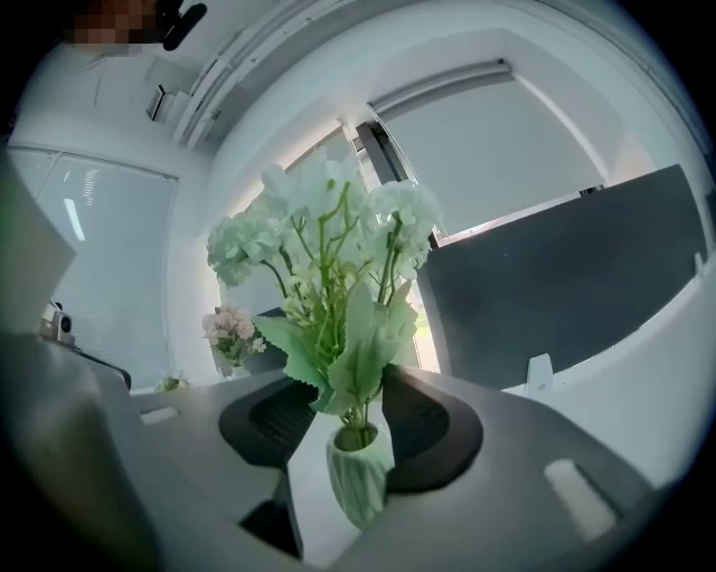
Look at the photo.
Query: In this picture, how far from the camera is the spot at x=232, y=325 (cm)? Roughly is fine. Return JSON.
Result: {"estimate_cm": 31}
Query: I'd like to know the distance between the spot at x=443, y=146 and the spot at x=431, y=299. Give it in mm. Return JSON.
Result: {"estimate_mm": 530}
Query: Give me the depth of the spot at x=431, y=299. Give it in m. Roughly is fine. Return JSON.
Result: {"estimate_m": 0.23}
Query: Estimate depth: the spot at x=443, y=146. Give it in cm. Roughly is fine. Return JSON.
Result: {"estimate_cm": 42}
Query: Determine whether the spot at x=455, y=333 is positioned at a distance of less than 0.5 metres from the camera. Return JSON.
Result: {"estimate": true}
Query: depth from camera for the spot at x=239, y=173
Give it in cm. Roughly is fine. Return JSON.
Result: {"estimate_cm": 68}
